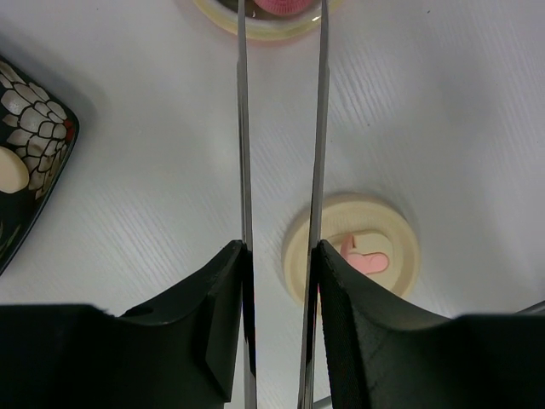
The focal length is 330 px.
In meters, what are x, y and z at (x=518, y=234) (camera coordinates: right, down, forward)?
(0.216, 0.027, 0.294)

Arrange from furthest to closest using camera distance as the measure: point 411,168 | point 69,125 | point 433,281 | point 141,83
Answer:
point 433,281, point 411,168, point 141,83, point 69,125

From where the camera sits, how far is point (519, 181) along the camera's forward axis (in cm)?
28.1

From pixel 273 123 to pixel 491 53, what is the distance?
0.18m

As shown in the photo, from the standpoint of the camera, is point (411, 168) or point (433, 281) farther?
point (433, 281)

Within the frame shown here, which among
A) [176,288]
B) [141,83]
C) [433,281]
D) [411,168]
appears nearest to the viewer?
[176,288]

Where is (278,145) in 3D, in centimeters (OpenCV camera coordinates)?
(0.2, -4.8, 26.6)

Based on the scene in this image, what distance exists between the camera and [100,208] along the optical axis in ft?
0.90

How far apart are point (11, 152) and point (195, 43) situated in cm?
15.8

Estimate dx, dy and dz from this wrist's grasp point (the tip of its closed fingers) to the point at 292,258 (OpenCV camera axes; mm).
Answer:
(12, 25, 128)

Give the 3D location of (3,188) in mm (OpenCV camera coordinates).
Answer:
(-201, -12, 242)

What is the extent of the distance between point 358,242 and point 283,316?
0.10 metres

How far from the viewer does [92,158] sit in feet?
0.87

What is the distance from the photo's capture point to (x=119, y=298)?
299 millimetres

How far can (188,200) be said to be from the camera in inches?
10.87

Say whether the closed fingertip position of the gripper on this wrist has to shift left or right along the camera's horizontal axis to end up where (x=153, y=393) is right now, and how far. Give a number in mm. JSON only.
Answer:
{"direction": "left", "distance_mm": 21}

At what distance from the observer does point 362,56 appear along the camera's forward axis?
0.25 meters

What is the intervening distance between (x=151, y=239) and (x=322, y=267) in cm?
20.0

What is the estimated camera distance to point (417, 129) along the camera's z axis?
0.27 meters

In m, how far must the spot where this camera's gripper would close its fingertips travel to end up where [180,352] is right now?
0.09

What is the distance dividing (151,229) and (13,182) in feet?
0.34

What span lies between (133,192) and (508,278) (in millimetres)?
345

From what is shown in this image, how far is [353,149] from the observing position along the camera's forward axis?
269mm

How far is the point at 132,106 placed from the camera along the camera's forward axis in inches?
10.03

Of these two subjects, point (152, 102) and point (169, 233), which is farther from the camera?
point (169, 233)

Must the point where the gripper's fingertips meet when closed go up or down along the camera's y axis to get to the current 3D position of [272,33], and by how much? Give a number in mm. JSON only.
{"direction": "up", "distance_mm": 124}
